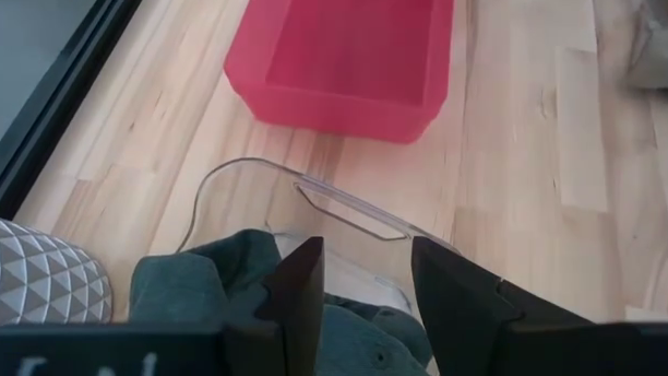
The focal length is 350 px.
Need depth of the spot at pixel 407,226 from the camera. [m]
0.303 meters.
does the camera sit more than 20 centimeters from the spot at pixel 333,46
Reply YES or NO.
YES.
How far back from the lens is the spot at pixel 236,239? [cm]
22.5 centimeters.
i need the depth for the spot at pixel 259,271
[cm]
22.0 centimeters.
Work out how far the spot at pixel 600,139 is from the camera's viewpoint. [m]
0.339 meters.
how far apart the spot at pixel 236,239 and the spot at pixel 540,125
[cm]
30.8 centimeters.
